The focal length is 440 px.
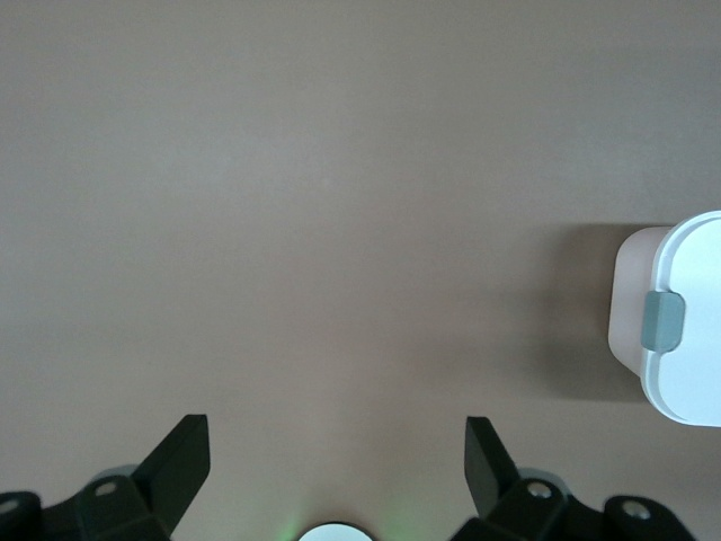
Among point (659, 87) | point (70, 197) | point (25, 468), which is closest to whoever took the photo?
point (659, 87)

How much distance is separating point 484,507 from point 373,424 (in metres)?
0.56

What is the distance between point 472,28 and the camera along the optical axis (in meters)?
0.58

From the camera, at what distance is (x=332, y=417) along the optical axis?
655 millimetres

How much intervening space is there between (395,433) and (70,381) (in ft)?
1.66

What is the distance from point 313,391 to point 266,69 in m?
0.46

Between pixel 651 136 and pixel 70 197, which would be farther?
pixel 70 197

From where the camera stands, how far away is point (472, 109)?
1.937 ft

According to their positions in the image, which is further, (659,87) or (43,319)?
(43,319)

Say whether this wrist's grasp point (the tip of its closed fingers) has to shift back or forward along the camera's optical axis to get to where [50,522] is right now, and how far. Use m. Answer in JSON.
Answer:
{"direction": "back", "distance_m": 0.063}

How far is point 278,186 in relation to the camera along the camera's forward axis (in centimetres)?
61.5

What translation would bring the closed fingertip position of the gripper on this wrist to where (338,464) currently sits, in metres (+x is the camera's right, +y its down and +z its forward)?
(-0.029, 0.227, 0.500)

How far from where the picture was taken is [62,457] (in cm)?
68.3

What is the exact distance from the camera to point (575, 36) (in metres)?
0.57

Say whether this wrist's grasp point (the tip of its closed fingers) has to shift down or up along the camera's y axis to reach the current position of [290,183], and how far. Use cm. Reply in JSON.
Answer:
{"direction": "up", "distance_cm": 19.2}

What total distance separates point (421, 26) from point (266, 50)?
0.697 feet

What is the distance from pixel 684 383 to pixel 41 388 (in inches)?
34.37

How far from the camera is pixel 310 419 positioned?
657 millimetres

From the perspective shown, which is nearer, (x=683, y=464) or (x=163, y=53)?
(x=163, y=53)

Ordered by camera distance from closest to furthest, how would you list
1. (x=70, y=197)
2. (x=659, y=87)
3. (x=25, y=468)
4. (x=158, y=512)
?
(x=158, y=512) → (x=659, y=87) → (x=70, y=197) → (x=25, y=468)

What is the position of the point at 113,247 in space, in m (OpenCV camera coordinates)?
(-0.368, -0.041, 0.636)

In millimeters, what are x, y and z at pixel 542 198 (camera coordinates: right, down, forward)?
(247, -106, 601)

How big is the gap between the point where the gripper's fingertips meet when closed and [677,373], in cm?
46.7

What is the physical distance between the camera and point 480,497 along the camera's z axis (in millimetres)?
130

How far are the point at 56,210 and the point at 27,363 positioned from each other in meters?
0.24

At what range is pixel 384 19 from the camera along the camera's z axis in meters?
0.58

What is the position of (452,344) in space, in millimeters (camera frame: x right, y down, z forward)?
(128, 100, 633)
